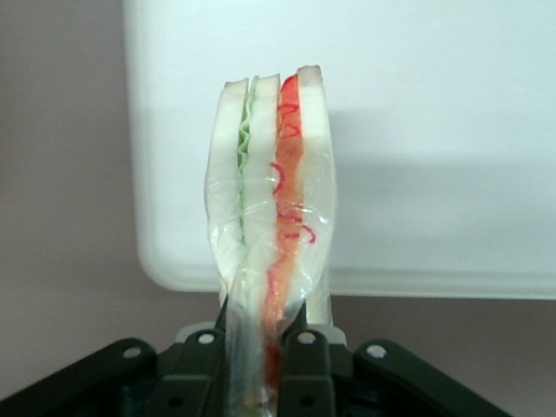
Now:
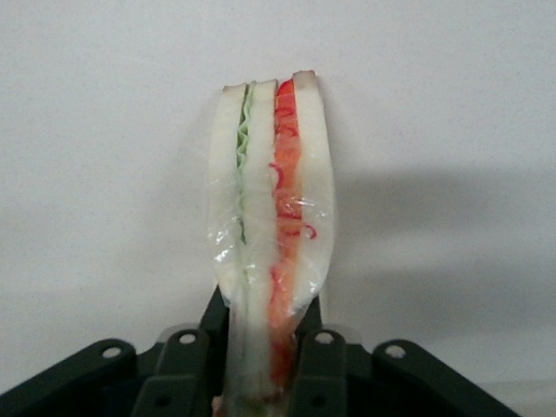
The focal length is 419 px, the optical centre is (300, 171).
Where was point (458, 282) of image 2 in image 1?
[514, 203]
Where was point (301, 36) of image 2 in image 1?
[433, 29]
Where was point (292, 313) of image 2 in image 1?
moved
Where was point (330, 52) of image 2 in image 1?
[451, 41]
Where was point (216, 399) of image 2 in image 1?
on the gripper
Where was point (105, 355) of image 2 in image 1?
on the gripper
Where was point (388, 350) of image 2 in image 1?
on the gripper
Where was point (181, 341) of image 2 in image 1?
on the gripper
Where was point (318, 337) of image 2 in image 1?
on the gripper
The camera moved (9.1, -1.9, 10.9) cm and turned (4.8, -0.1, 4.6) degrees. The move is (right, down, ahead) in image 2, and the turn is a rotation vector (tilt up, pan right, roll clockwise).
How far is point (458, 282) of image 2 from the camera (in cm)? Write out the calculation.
In image 1: (514, 203)
Lens distortion: small
Without the rotation = (514, 203) rotated by (-4.8, 0.1, -4.6) degrees = (520, 221)
Parallax in x = 520 - 458 = 62 px
Pixels from centre = 520 - 300 = 220 px
Depth = (focal length · move right - pixels from centre · move ahead) / parallax = (419 · 9.1 - 220 · 10.9) / 62 = (3812.9 - 2398) / 62 = 1414.9 / 62 = 22.8 cm
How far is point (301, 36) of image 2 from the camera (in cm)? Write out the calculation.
In image 1: (433, 29)
Lens distortion: small
Without the rotation = (433, 29) rotated by (-4.8, 0.1, -4.6) degrees = (420, 57)
Parallax in x = 420 - 301 = 119 px
Pixels from centre = 420 - 300 = 120 px
Depth = (focal length · move right - pixels from centre · move ahead) / parallax = (419 · 9.1 - 120 · 10.9) / 119 = (3812.9 - 1308) / 119 = 2504.9 / 119 = 21.0 cm
